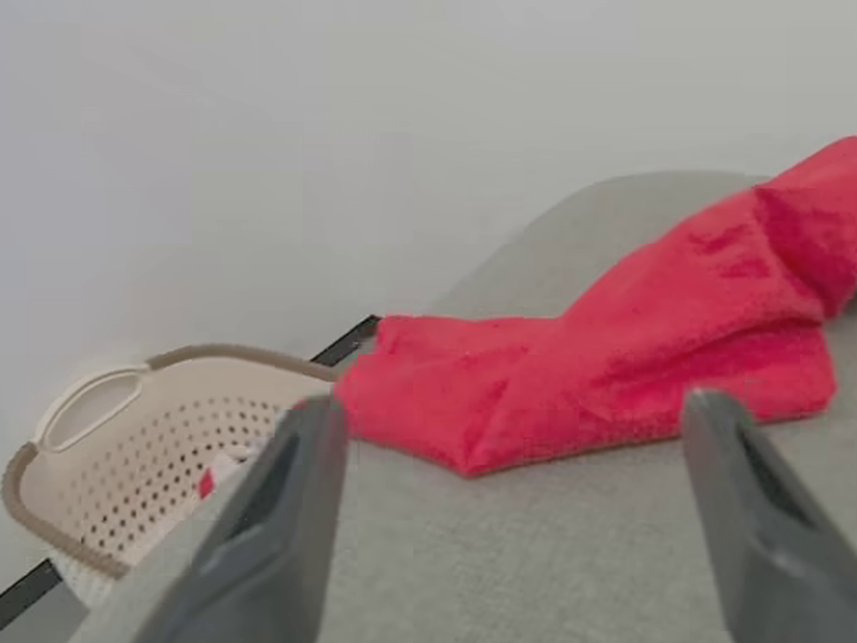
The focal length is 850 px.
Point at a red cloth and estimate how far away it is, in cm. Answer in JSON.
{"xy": [496, 393], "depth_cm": 34.1}
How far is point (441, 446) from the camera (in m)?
0.332
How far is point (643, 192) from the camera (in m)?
0.559
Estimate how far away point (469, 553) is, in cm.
29.4
